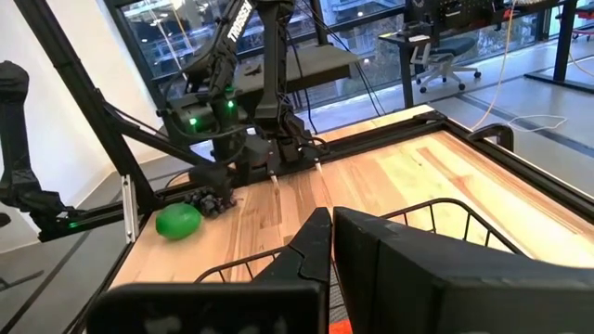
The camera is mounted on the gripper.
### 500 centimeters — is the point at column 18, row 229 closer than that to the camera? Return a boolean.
True

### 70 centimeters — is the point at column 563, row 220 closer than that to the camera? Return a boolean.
True

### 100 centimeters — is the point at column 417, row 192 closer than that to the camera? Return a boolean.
True

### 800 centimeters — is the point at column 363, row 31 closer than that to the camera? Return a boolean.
True

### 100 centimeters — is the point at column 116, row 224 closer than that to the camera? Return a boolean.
True

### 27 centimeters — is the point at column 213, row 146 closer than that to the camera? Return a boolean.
False

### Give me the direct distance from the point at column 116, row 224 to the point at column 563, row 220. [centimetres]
Approximately 87.2 centimeters.

